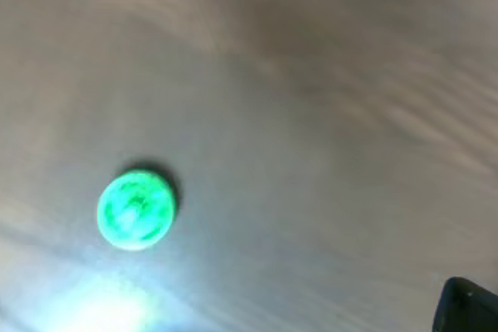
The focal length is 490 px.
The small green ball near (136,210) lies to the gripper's left.
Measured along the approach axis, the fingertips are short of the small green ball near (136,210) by 20.9cm.
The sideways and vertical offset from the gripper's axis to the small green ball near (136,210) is 4.1cm left and 12.5cm down.
